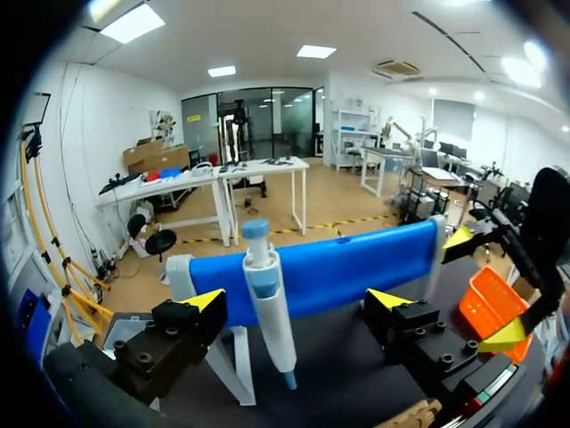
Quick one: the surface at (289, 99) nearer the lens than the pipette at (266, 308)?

No.

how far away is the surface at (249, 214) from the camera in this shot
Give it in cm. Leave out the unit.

245.2

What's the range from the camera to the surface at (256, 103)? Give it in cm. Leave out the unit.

454.3

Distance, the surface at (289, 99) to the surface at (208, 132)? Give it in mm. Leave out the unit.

2537

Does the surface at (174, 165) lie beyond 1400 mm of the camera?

Yes.

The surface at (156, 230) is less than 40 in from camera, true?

No.

